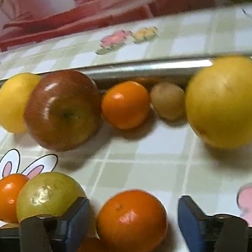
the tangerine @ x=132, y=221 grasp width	0.038 meters.
